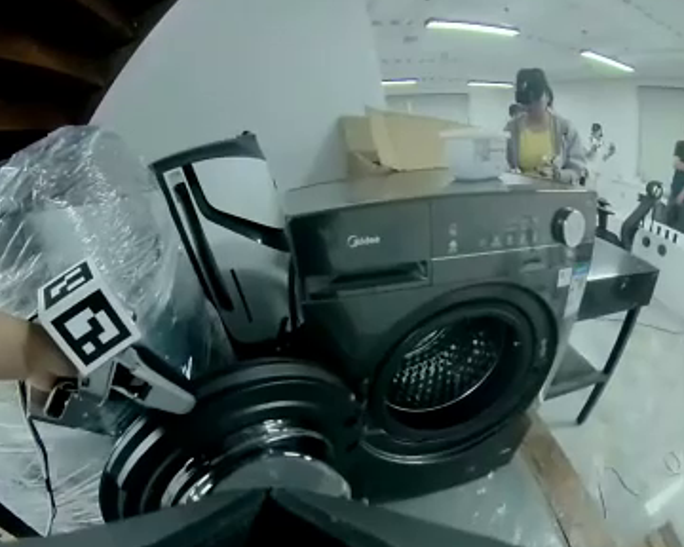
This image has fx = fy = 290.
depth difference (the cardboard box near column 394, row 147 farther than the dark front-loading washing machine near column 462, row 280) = 510 millimetres
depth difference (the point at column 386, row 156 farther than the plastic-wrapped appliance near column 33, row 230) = 724 millimetres
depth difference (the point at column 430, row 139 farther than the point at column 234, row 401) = 730 millimetres
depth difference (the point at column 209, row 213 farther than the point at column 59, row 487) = 749 millimetres
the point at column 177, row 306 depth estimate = 460 millimetres
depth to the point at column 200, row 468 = 269 millimetres
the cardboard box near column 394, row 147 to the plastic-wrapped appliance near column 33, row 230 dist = 987 millimetres
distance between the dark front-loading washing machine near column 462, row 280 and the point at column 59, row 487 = 784 millimetres
